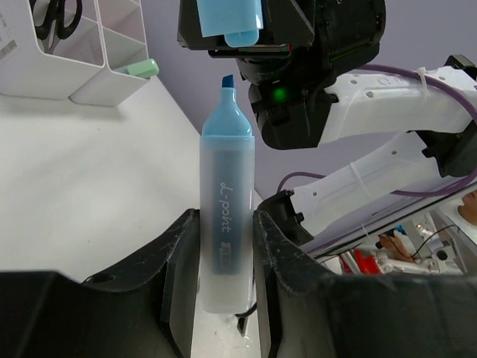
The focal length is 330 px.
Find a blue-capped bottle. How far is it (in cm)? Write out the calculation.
Pixel: (226, 139)
Opposite edges: (224, 313), (228, 76)
Apparent size = sqrt((228 - 224)^2 + (313 - 76)^2) = 237 px
Actual size ≈ 10.3 cm
Depth = focal length * actual size / apparent size = 330 * 10.3 / 237 = 14.3 cm
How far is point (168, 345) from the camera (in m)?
0.081
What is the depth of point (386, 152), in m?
0.443
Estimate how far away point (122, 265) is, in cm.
8.5
